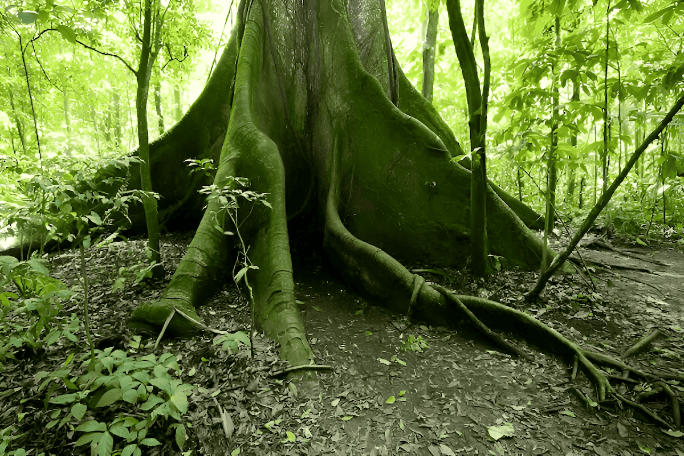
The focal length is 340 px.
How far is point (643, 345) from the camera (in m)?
2.697
